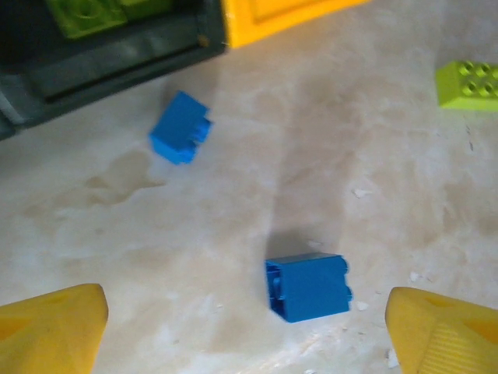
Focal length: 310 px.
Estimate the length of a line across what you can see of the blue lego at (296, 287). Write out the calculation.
True span ≈ 4.8 cm
Edge pixels: (268, 292), (345, 281)
Span in the image = sqrt((345 - 268)^2 + (292 - 281)^2) = 78 px
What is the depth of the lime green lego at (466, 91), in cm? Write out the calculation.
True span ≈ 3.8 cm
Edge pixels: (466, 61), (466, 109)
Span in the image = 109 - 61 = 48 px
Depth = focal length * true span / span in the image = 310 * 3.8 / 48 = 24.5 cm
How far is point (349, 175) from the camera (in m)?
0.221
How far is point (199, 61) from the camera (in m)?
0.178
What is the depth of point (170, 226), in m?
0.187
